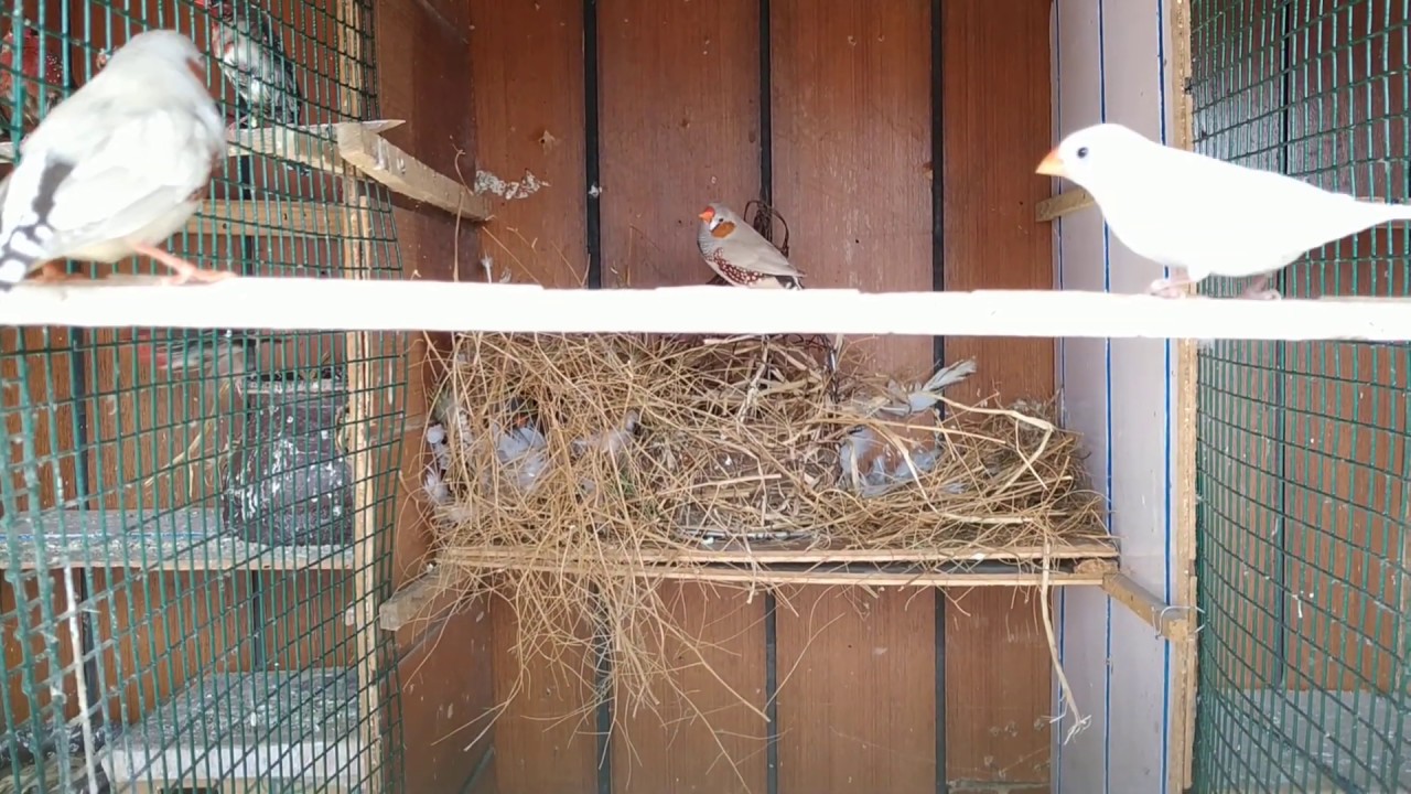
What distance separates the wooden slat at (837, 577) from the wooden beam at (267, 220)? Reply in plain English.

roughly 47.1 cm

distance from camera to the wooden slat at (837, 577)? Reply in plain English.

The camera is 76.9 cm from the wooden slat at (837, 577).

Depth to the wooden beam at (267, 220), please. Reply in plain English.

69.4 cm.

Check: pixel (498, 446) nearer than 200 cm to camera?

yes

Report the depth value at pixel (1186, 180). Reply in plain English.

It's 53.1 cm away.

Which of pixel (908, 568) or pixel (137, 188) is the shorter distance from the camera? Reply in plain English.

Pixel (137, 188), by the look of it.

